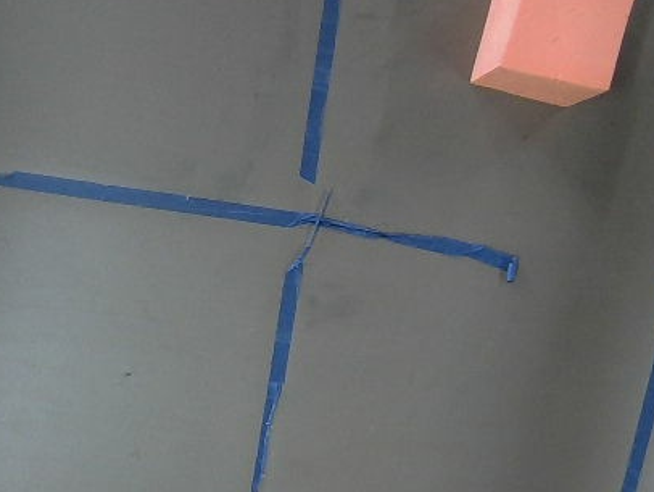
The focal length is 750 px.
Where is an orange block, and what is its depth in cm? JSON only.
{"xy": [562, 4], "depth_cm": 37.3}
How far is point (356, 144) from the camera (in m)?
0.44
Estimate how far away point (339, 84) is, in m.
0.44
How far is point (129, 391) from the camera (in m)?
0.47
